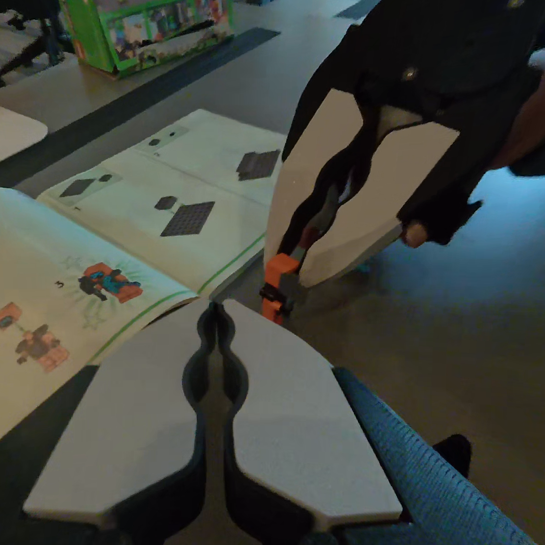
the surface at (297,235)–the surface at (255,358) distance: 12 cm.
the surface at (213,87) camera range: 47 cm.
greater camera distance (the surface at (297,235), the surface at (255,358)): The surface at (297,235).
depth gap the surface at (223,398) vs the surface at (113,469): 13 cm.
